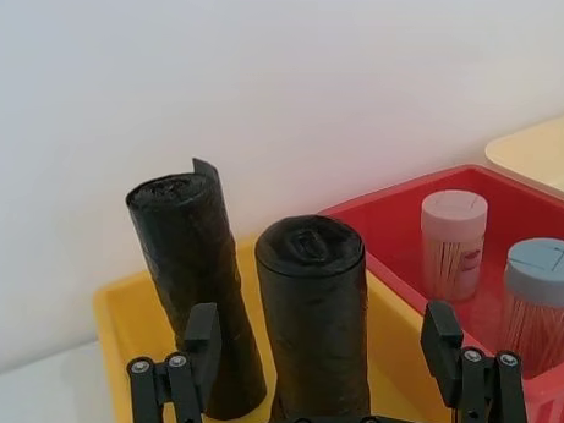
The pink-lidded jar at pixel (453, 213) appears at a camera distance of 38.1 centimeters.
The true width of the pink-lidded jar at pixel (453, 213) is 4.8 centimeters.
